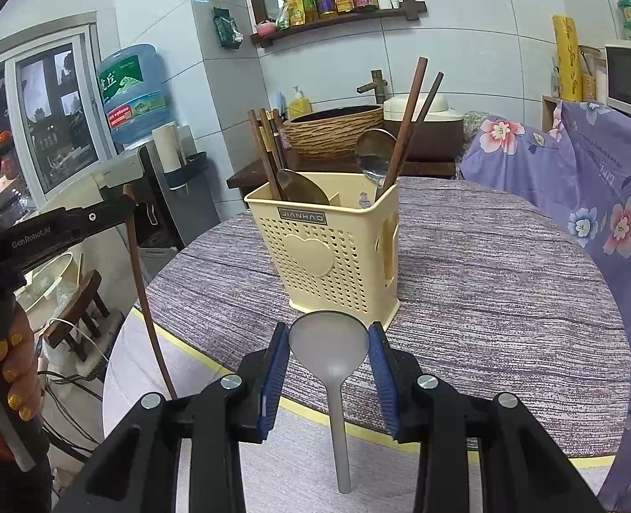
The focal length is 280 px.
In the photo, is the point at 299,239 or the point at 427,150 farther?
the point at 427,150

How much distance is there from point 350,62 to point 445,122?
2.085 feet

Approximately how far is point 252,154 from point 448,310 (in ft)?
3.492

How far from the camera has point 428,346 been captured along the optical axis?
0.840 feet

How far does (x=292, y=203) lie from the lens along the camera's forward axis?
0.230 metres

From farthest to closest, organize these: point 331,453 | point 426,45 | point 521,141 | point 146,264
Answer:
1. point 146,264
2. point 426,45
3. point 521,141
4. point 331,453

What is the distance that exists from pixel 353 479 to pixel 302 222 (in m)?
0.224

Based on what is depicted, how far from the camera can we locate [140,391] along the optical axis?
273 mm

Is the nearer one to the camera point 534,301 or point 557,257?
point 534,301

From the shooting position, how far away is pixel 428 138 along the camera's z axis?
649 mm

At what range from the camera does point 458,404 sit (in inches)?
2.33

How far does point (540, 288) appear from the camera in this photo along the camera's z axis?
0.861 ft

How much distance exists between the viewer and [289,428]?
0.218m

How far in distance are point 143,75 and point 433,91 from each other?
1.046m

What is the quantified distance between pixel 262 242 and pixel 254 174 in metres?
0.510

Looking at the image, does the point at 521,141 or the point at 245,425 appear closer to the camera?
the point at 245,425

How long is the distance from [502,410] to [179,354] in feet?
1.196

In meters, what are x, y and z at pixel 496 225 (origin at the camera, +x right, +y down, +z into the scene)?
(0.304, -0.054, 0.389)

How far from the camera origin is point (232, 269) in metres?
0.456

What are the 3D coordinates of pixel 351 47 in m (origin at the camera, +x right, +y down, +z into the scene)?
(0.143, -0.894, 0.923)

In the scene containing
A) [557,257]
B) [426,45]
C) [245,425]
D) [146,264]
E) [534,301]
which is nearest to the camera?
[245,425]

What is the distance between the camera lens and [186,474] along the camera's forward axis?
0.181 metres

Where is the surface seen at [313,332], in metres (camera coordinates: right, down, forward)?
(-0.001, 0.034, 0.120)
